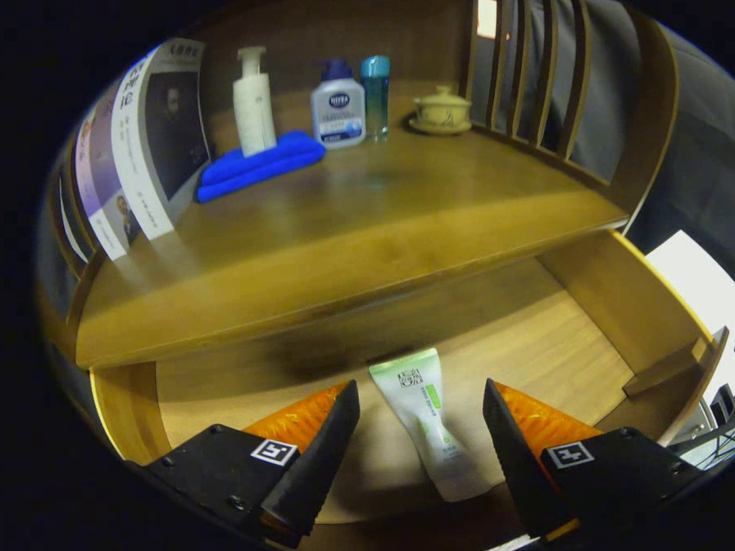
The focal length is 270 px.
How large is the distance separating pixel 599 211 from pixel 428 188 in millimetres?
152

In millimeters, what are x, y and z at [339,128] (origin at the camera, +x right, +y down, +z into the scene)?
(-42, -187, 261)

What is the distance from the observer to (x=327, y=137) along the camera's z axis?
0.874ft

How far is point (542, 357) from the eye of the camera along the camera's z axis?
18.1 centimetres

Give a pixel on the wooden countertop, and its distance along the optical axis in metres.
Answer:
[358, 220], 0.169 metres

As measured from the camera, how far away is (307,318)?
0.124 metres

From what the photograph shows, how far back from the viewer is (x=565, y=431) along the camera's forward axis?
0.066 m

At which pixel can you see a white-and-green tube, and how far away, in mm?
(428,422), 157 mm

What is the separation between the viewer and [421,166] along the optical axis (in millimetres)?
230

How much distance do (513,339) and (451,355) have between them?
58mm

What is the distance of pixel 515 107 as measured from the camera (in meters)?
0.241

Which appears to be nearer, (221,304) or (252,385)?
(221,304)

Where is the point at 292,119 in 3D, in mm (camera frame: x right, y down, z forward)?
(-127, -260, 325)

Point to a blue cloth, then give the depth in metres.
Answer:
(260, 165), 0.230 metres

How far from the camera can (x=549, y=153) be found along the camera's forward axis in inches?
8.83

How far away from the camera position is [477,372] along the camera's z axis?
0.613 ft

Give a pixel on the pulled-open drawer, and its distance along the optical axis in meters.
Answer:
(603, 291), 0.179 meters

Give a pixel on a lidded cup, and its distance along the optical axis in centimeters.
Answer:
(442, 110), 27.3 centimeters

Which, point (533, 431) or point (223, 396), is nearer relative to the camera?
point (533, 431)

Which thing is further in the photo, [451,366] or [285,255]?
[451,366]

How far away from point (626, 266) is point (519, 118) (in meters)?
0.259

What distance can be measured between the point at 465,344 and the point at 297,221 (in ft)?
0.565
